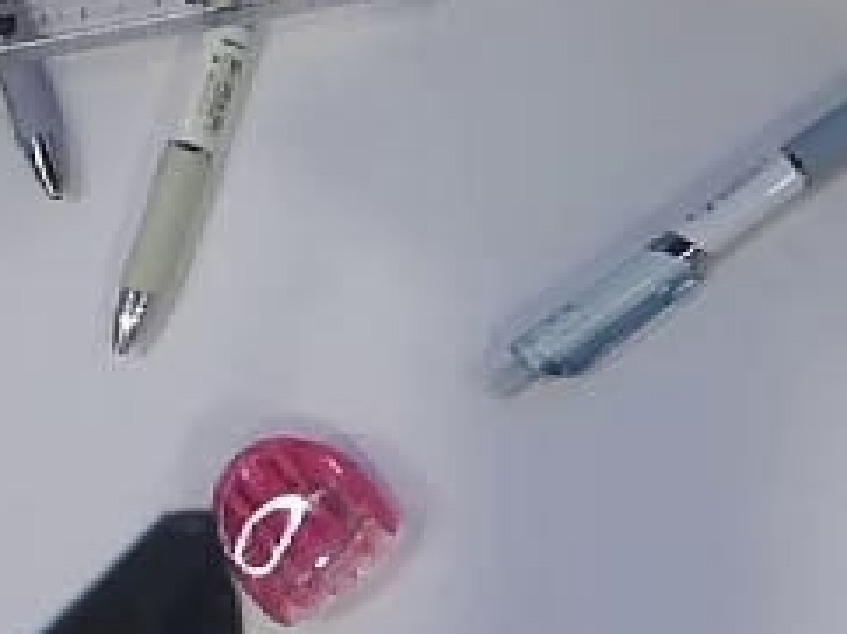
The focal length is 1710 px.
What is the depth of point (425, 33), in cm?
45.2
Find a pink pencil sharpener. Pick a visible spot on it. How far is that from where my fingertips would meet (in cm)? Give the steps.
Where the fingertips would meet: pixel (585, 553), depth ≈ 12.1 cm
Pink pencil sharpener: pixel (309, 530), depth ≈ 40.5 cm
Ahead = object depth - fingertip depth = 40.5 - 12.1 = 28.4 cm
Right of the fingertips ≈ -6.8 cm
Down from the fingertips ≈ 5.4 cm
Distance = √(ahead² + right² + down²) = √(28.4² + (-6.8)² + 5.4²) = 29.7 cm
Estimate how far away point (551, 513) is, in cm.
41.9
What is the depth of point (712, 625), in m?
0.409
